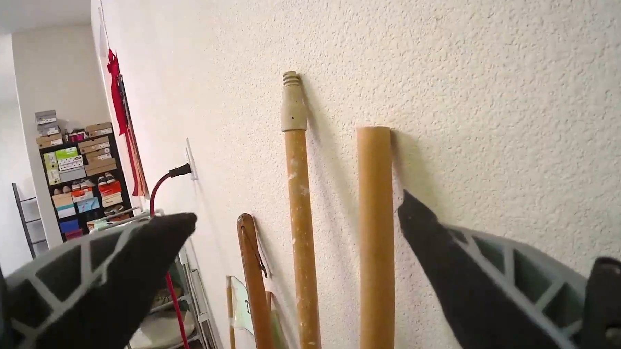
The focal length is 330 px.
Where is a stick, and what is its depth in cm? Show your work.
Location: (373, 140)
Edge pixels: (360, 301), (394, 301)
Size in the image = 394 - 360 = 34 px
True size ≈ 2.9 cm
Distance = focal length · true size / size in the image = 330 · 2.9 / 34 = 28.1 cm
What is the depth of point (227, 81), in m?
0.592
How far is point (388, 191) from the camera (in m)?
0.282
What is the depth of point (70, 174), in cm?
314.4
